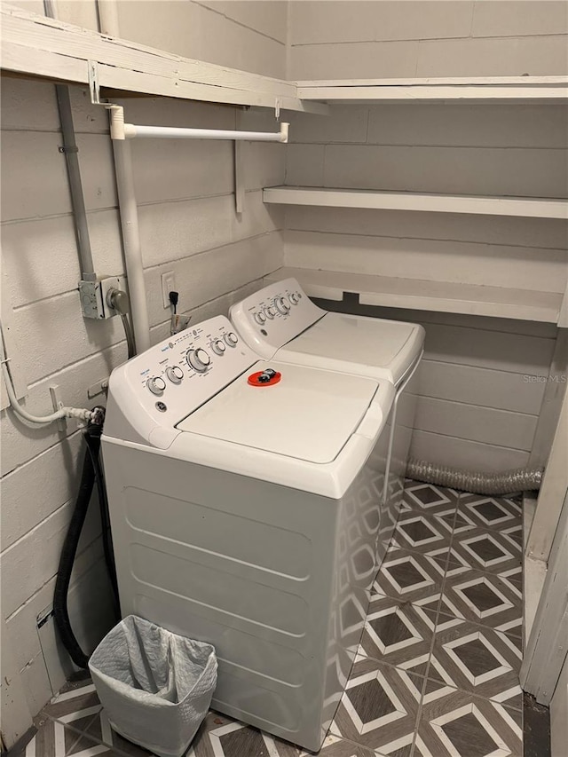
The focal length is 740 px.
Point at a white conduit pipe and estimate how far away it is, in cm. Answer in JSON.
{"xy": [132, 243], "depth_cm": 211.3}
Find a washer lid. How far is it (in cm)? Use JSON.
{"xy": [287, 413], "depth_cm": 208.2}
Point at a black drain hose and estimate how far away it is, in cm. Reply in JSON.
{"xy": [74, 537], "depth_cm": 215.9}
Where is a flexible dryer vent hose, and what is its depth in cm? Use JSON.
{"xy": [476, 478], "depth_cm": 327.1}
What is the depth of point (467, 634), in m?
2.545
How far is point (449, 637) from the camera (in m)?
2.532
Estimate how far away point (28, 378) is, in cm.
194.8
